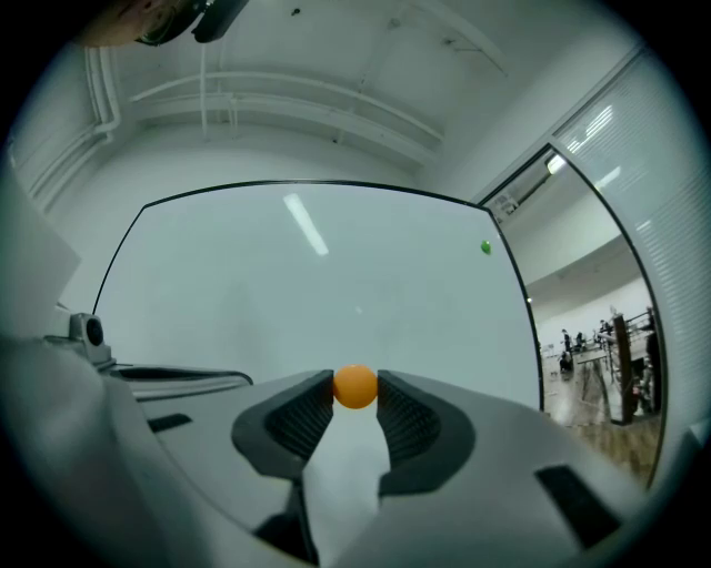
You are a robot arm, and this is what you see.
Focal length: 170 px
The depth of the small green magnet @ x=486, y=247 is 341 millimetres.
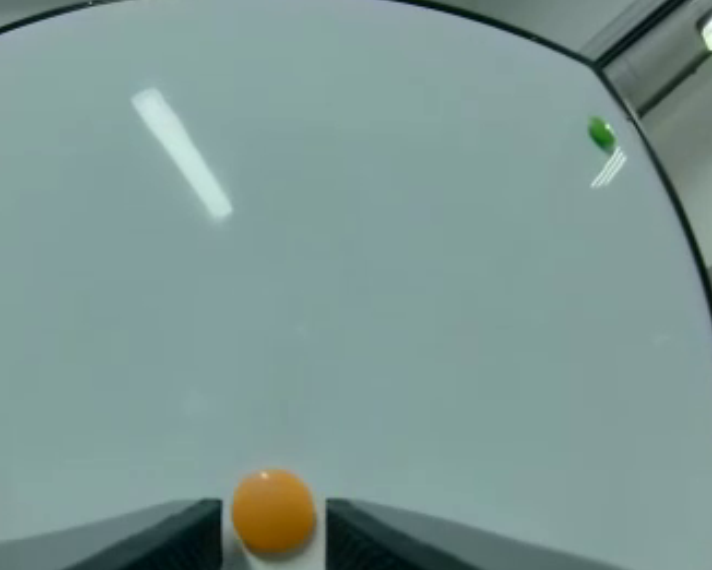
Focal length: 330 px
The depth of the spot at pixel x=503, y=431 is 134 millimetres.
